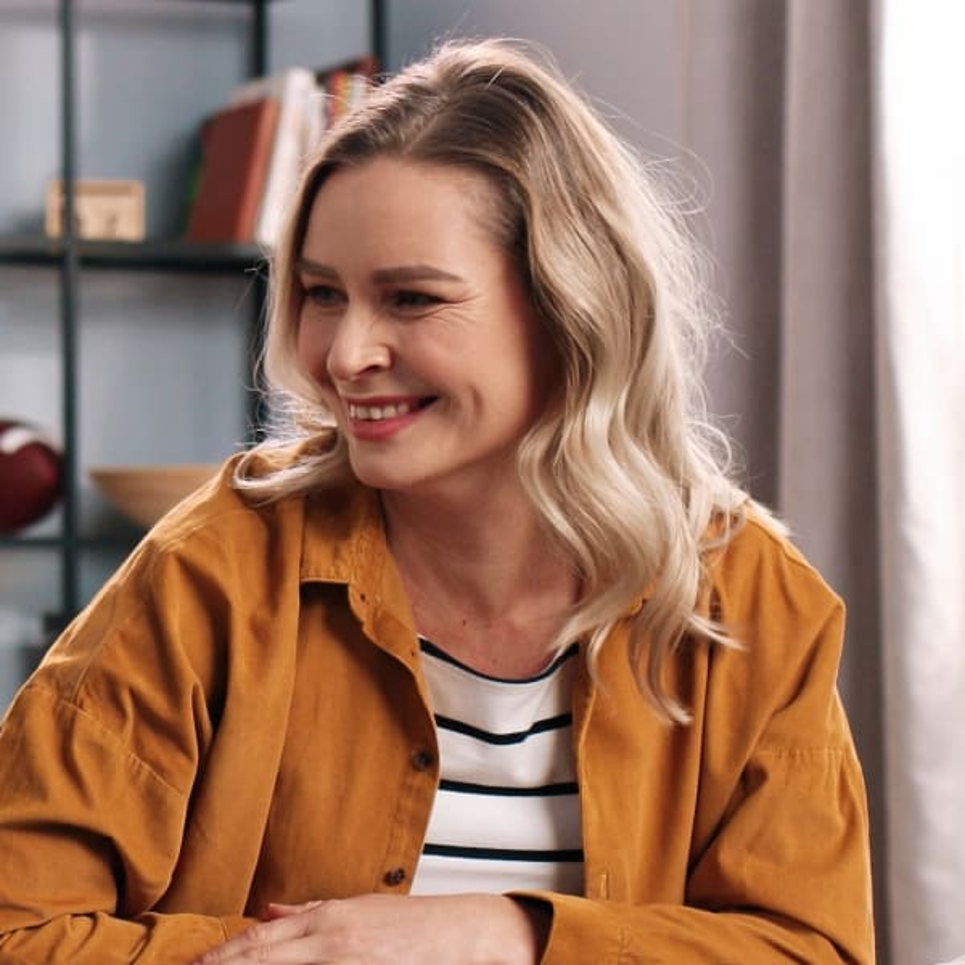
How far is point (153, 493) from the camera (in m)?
3.504
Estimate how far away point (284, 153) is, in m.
3.512
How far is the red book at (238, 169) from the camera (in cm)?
359.4
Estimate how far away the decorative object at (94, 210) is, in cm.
374.4
